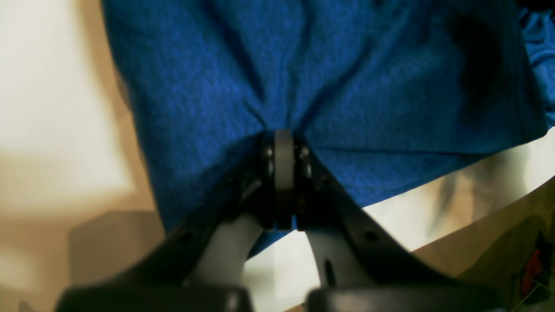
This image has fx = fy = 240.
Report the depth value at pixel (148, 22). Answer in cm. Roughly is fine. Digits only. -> 10
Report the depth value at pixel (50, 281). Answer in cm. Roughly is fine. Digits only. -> 10
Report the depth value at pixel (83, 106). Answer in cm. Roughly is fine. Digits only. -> 10
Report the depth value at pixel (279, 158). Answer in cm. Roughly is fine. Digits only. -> 10
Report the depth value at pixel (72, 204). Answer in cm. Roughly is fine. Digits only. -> 10
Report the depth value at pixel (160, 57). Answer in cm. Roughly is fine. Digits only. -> 10
